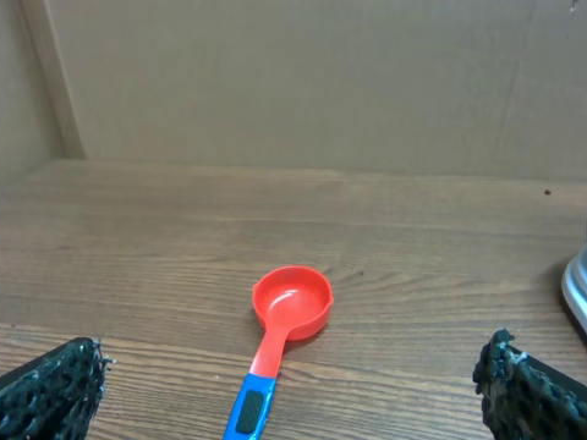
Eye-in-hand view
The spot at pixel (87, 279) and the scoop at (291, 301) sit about 212 millimeters from each other.
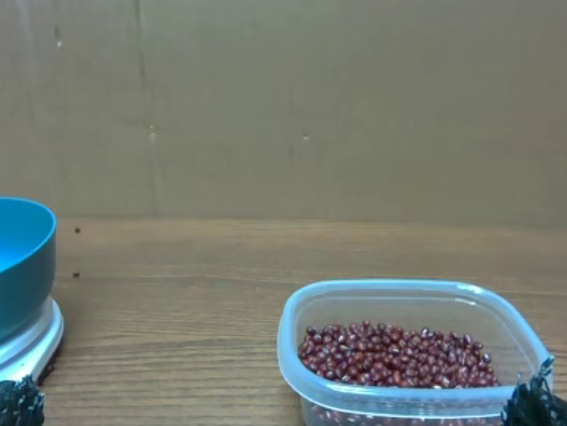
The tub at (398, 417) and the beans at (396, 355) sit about 78 millimeters from each other.
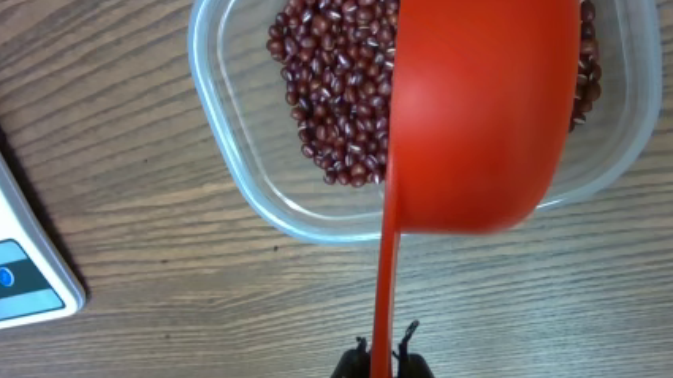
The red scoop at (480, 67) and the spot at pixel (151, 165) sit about 268 millimeters from each other.
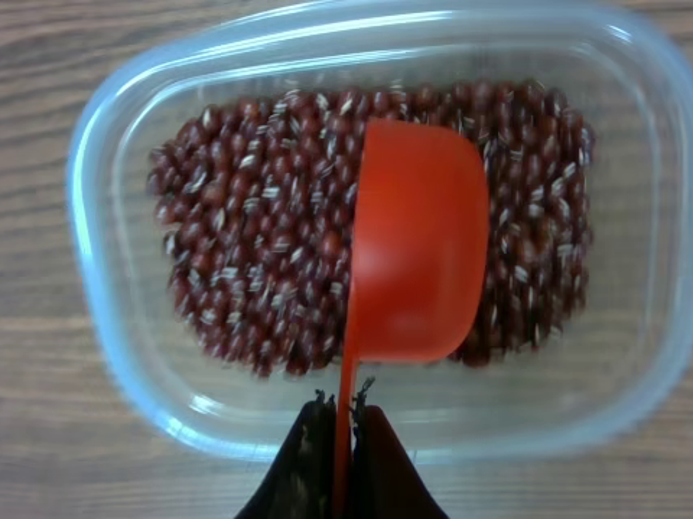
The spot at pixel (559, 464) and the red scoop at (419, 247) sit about 161 millimeters from each other.
